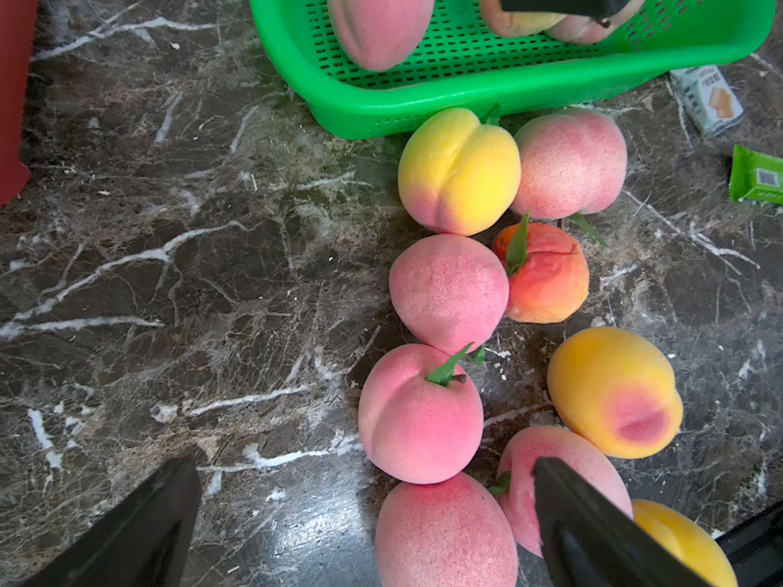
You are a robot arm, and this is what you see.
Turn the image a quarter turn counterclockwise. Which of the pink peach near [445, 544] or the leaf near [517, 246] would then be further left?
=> The leaf.
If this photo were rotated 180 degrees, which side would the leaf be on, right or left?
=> Left.
